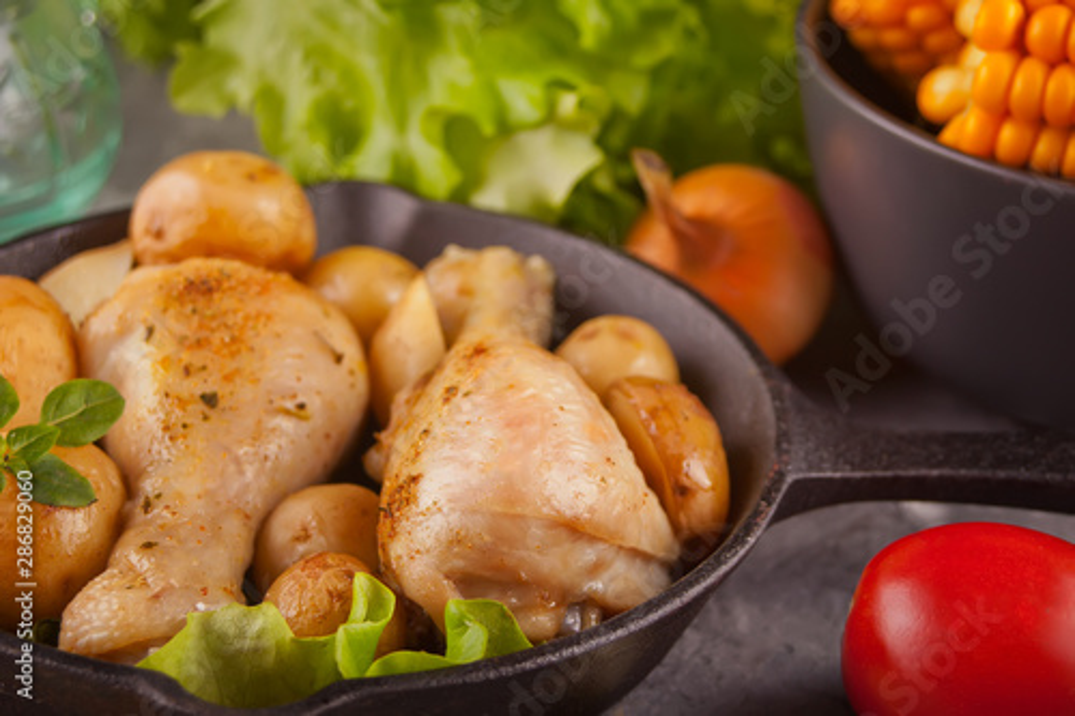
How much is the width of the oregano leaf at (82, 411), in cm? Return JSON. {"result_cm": 1.4}
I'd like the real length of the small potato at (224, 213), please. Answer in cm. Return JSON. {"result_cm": 4.9}
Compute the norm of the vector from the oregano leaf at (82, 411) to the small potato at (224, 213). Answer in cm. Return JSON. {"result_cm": 9.6}
